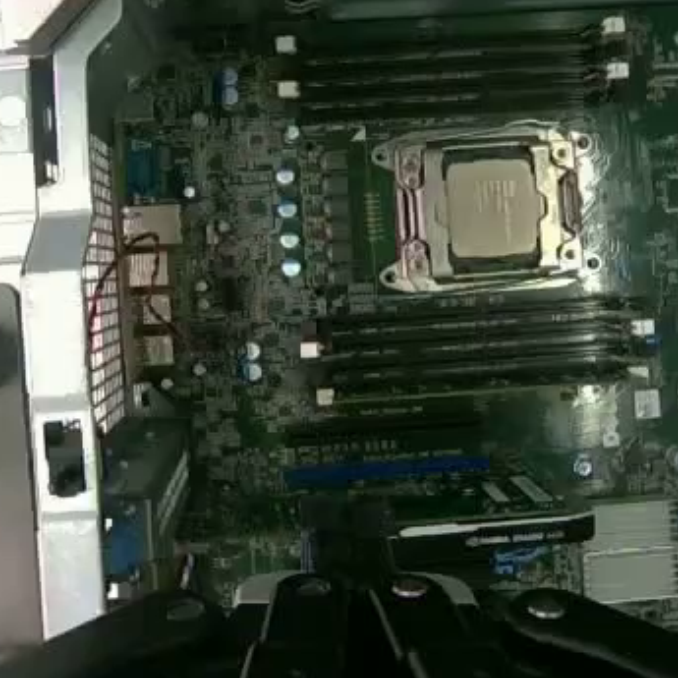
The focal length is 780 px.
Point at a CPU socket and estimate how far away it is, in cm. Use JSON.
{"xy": [486, 197], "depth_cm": 35.3}
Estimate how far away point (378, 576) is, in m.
0.126
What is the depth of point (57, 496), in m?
0.203
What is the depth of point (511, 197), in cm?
35.3
